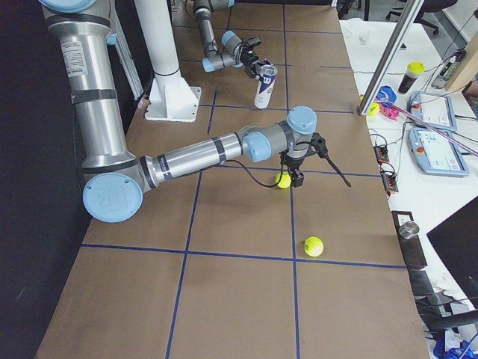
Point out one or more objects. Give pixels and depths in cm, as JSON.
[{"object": "black computer monitor", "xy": [455, 241], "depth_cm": 88.6}, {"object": "spare tennis balls on desk", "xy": [373, 110], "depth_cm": 155.1}, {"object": "blue cloth", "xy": [386, 95], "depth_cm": 167.2}, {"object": "metal cup", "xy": [407, 230], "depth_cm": 107.9}, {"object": "dark bottle yellow lid", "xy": [414, 68], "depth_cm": 156.0}, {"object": "aluminium frame post", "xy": [409, 13], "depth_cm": 102.4}]
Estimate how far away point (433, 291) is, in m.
1.022
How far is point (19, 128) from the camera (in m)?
0.793
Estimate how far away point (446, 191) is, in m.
1.298
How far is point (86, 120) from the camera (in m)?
0.571
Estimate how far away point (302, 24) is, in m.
1.975
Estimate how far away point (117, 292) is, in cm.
94.1
